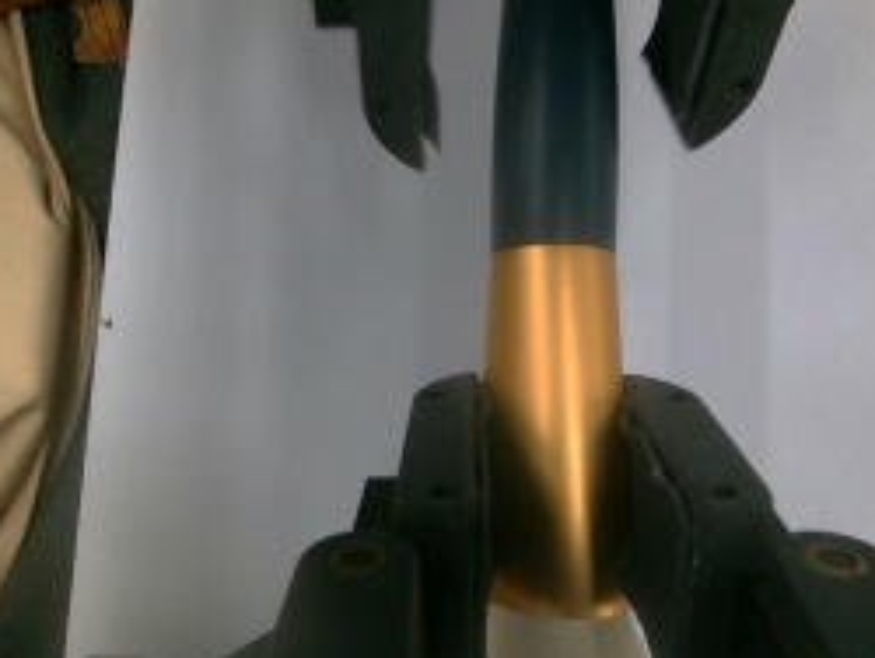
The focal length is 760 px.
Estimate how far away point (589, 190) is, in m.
0.083
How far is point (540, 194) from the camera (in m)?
0.082
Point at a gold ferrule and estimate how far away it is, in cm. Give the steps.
Position in the image: (551, 372)
Edge pixels: (548, 245), (562, 612)
Span in pixels = √((562 - 548)² + (612 - 245)²) = 367 px
Real span ≈ 3.9 cm
Distance from the camera = focal length · real span / span in pixels = 760 · 3.9 / 367 = 8.1 cm
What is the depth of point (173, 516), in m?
0.165
